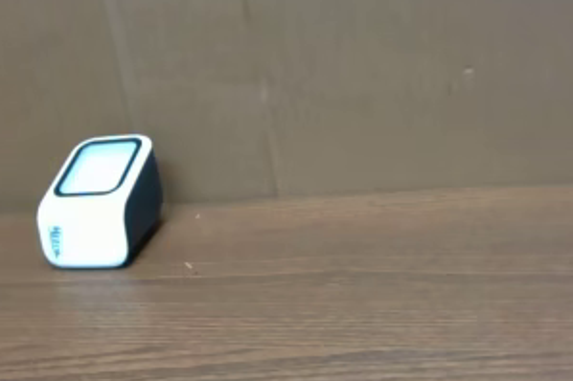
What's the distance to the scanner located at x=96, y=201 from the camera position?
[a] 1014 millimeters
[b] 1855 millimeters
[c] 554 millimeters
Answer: c
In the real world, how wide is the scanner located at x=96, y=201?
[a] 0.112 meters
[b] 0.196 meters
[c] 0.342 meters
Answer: a
